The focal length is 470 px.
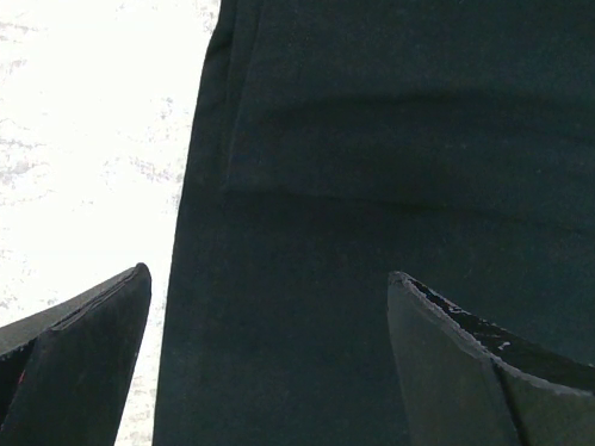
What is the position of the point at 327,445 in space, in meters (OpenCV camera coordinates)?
(0.017, 0.128, 0.267)

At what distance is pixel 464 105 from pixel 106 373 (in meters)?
0.187

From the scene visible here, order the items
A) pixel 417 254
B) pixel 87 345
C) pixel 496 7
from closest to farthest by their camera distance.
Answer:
pixel 87 345 < pixel 496 7 < pixel 417 254

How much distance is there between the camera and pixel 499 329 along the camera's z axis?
0.098 m

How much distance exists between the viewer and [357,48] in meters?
0.205

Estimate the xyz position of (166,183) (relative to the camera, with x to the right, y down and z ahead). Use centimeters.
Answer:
(-6.3, -1.9, 22.2)

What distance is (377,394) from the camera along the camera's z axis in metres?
0.260

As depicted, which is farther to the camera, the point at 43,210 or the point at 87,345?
the point at 43,210

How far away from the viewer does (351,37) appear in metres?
0.204

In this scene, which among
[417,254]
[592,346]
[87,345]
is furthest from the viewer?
[592,346]

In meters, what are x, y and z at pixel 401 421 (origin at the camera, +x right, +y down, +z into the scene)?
(0.059, 0.114, 0.267)

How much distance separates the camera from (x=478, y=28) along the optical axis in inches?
8.25

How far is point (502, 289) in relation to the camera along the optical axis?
24.8cm

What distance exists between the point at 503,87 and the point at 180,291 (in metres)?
0.184

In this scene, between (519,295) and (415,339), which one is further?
(519,295)

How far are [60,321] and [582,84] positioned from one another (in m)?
0.239

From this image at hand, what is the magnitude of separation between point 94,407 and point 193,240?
12.7 cm

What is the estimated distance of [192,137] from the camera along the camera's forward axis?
217 mm

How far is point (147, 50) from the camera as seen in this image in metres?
0.206

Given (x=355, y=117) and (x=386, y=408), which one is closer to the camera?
(x=355, y=117)

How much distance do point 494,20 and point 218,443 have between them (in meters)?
0.257

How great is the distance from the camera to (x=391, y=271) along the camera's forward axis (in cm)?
24.1
